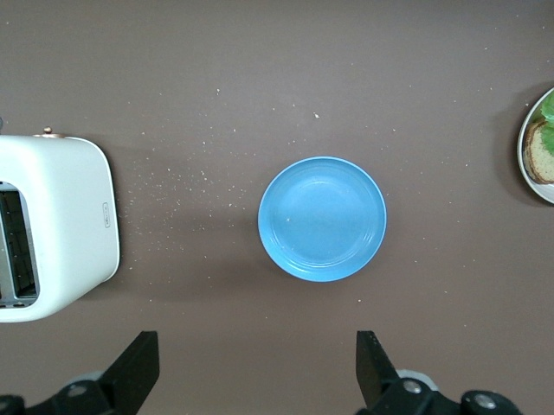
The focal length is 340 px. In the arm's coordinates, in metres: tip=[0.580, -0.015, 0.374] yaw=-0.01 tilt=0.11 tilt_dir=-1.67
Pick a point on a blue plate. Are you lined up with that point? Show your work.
Blue plate: pixel (323, 218)
Going straight down, the gripper lands at: (275, 205)
Offset right in the image ≈ 0.075 m
Offset up in the image ≈ -0.023 m
Image right, in the arm's axes = (cos(yaw), sin(yaw)) = (cos(-0.01), sin(-0.01)) = (1.000, -0.010)
Image up, in the arm's axes = (-sin(yaw), cos(yaw)) = (0.010, 1.000)
Move = offset right × image right + offset up × image up = 0.075 × (1.000, -0.010) + (-0.023) × (0.010, 1.000) = (0.075, -0.024) m
New position = tip + move = (0.580, -0.015) + (0.075, -0.024) = (0.655, -0.039) m
Distance to move = √(0.075² + (-0.024)²) = 0.079 m
Lined up (within 0.02 m)? 0.079 ≥ 0.02, so no
